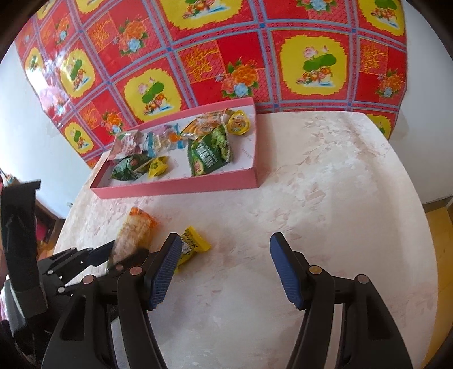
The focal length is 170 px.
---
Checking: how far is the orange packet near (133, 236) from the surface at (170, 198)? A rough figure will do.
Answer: Around 7 centimeters
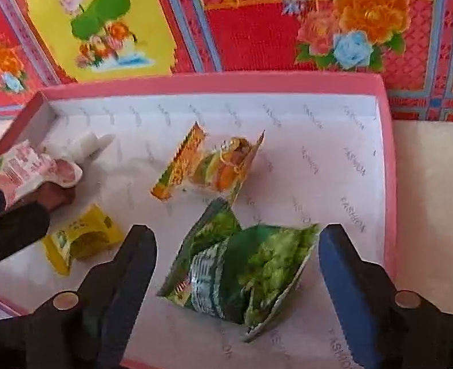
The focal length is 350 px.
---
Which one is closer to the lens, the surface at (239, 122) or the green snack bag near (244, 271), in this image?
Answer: The green snack bag near (244, 271)
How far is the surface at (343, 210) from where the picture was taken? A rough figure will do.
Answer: Around 17 centimeters
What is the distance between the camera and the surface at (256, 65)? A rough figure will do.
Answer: Around 21 centimeters
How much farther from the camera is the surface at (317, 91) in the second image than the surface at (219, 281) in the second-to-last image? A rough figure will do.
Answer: 7 centimeters
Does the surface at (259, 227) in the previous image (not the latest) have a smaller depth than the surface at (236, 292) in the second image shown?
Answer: Nope
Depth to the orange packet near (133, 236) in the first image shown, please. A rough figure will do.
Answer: Around 17 centimeters
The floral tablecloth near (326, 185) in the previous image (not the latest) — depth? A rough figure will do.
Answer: Around 17 centimeters
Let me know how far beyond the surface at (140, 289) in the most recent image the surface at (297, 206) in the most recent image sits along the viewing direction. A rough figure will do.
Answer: Around 8 centimeters
